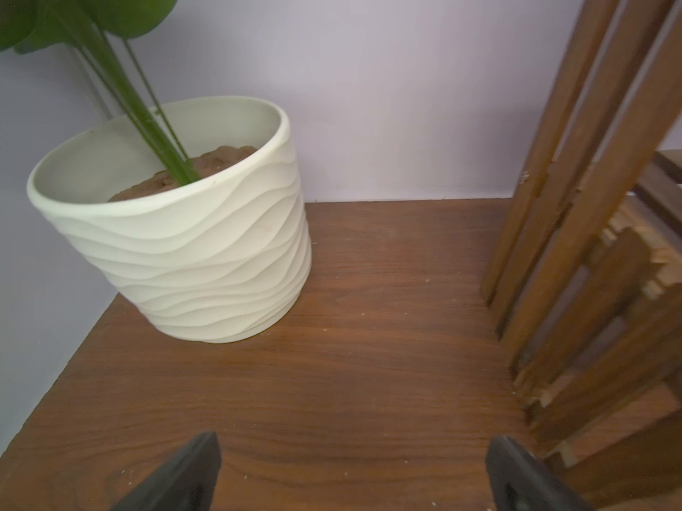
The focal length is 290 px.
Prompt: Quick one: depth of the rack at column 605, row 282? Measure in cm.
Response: about 15.5 centimeters

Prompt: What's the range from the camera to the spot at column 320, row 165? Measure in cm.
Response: about 46.3 centimeters

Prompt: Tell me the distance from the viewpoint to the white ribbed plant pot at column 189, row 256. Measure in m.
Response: about 0.222 meters

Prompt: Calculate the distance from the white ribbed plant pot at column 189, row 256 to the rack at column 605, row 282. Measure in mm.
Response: about 272 millimeters

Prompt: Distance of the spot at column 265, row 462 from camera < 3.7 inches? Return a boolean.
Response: false

